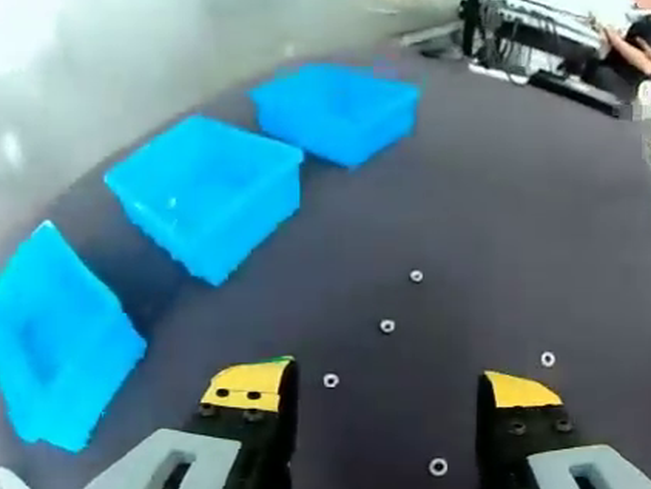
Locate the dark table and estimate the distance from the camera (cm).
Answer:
(543,224), 24.0 cm

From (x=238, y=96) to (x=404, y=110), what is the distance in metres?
0.300

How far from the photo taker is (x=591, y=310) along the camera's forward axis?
0.582ft

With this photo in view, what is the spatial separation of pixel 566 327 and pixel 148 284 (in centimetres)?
31.1

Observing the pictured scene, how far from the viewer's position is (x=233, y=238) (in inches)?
9.02

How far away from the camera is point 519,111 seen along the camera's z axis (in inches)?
15.64

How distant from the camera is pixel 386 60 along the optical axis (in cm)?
57.3

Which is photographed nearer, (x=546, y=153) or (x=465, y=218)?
(x=465, y=218)

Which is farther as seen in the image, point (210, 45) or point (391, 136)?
point (210, 45)

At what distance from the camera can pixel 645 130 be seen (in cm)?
38.1

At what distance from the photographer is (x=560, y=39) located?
17.12 inches

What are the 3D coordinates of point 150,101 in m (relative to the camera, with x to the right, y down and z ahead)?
(-0.290, -0.218, 0.434)

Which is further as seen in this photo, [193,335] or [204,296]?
[204,296]

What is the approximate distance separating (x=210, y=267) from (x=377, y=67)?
19.78 inches

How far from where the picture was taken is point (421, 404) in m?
0.160

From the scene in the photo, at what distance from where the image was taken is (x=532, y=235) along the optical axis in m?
0.234

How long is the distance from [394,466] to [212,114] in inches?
18.84

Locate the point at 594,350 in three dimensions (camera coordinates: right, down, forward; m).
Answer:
(0.176, 0.077, 0.157)
